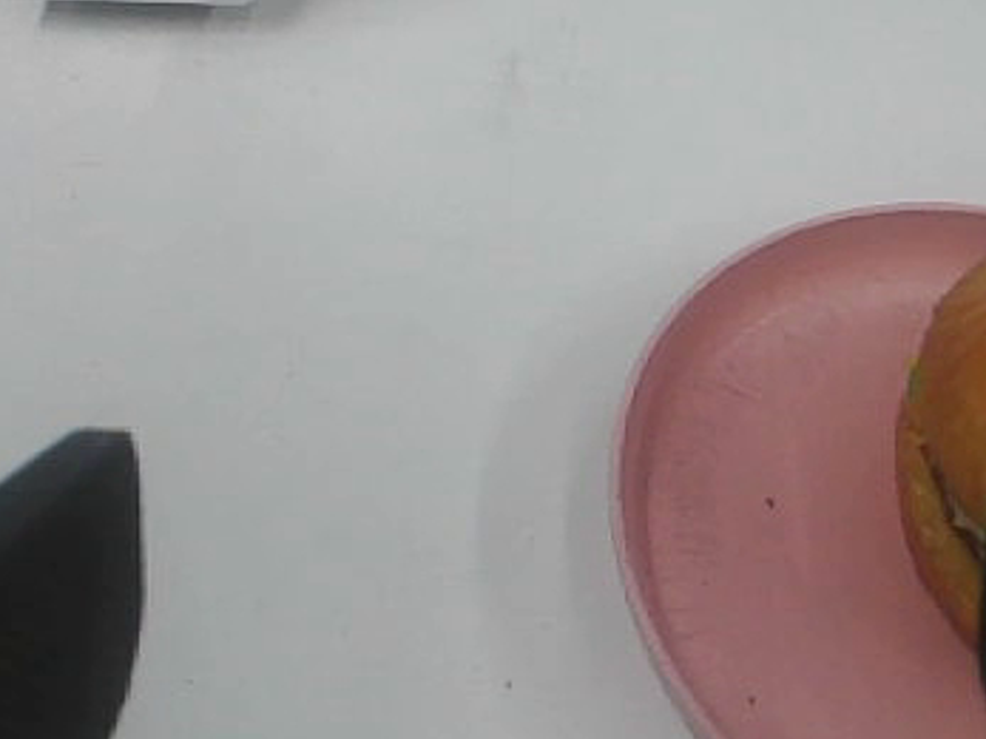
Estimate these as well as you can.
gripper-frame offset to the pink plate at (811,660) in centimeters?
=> 6.2cm right, 17.1cm down, 18.9cm forward
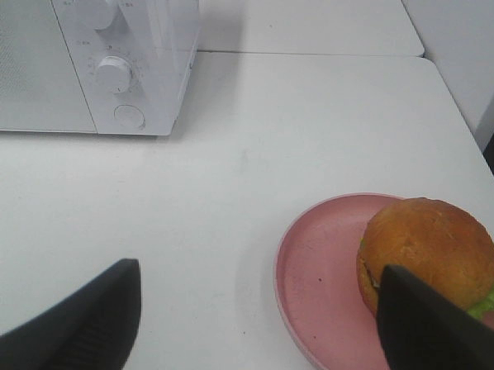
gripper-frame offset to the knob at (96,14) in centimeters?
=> 15.4cm left, 8.1cm up, 33.2cm forward
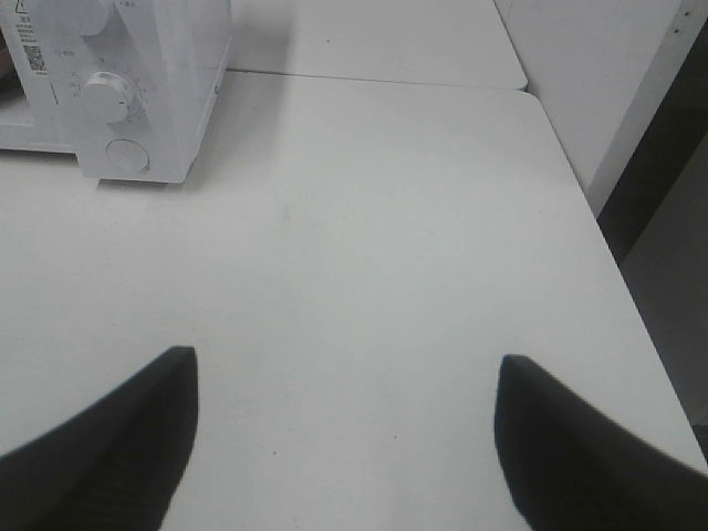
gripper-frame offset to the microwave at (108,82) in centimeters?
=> 18.4cm left, 3.6cm up, 35.3cm forward
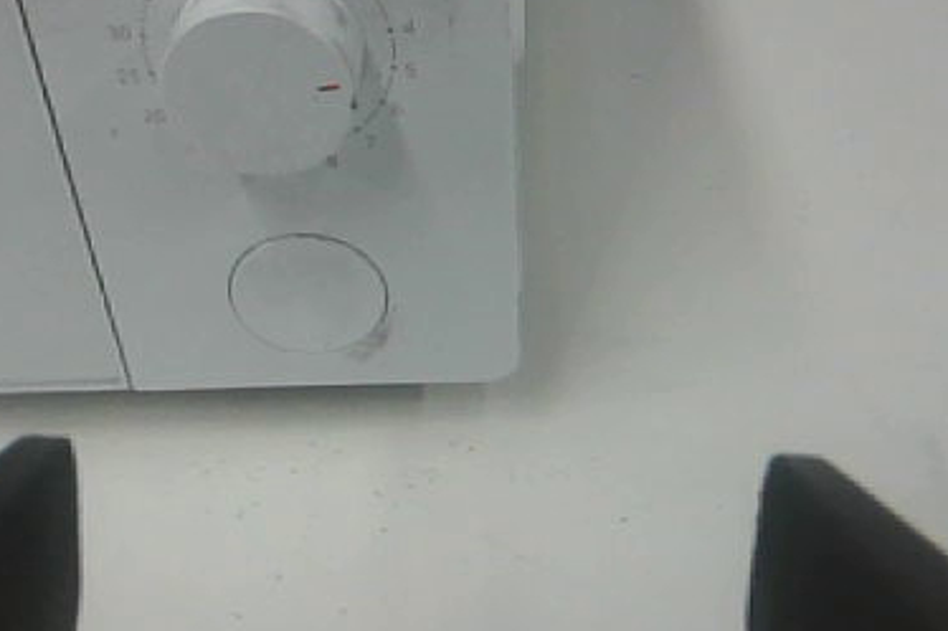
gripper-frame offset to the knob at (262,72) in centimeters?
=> 2.8cm left, 1.3cm up, 12.3cm forward
